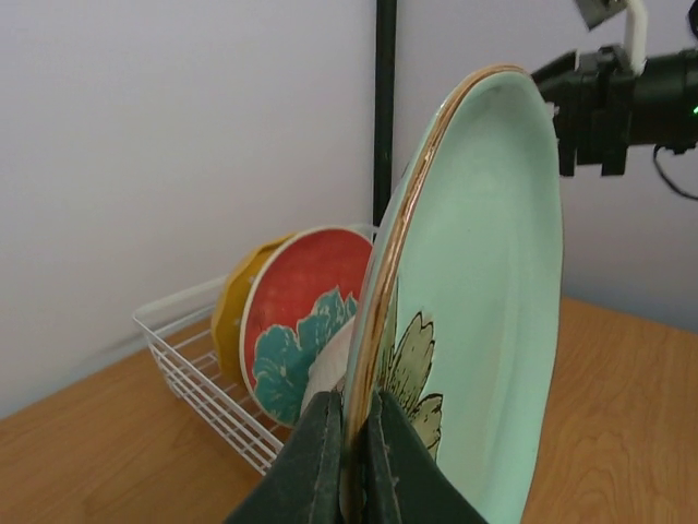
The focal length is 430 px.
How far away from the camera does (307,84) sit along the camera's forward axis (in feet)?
2.411

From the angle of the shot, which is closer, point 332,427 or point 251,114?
point 332,427

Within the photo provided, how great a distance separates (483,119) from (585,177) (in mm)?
682

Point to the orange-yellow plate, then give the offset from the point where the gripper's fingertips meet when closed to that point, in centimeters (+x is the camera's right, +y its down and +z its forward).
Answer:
(232, 310), offset (-11.5, 1.3, 33.4)

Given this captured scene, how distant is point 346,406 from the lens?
0.082 m

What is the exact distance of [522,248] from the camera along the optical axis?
0.649 feet

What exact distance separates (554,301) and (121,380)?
1.753 ft

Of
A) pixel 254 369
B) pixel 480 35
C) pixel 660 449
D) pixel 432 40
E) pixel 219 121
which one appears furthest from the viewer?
pixel 432 40

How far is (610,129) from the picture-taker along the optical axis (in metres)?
0.264

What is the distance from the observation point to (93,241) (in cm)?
53.9

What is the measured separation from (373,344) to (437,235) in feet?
0.222

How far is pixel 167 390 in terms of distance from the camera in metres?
0.532

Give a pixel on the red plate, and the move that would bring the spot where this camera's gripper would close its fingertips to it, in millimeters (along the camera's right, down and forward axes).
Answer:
(311, 288), offset (-37, -8, 351)

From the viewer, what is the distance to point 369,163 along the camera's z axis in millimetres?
927

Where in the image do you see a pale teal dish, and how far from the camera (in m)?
(491, 307), 0.183 m

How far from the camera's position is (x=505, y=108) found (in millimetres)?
146

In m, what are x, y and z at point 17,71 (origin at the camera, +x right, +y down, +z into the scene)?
(-0.339, -0.198, 0.437)

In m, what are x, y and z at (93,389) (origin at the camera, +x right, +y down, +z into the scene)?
(-0.320, 0.159, 0.536)

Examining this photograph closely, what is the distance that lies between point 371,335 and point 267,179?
0.674m

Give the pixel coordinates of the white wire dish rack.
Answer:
(196, 370)

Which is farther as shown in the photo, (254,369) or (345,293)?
(345,293)

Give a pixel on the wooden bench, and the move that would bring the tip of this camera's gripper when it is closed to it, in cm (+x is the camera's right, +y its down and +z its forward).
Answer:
(98, 459), offset (-25.8, 16.9, 34.5)
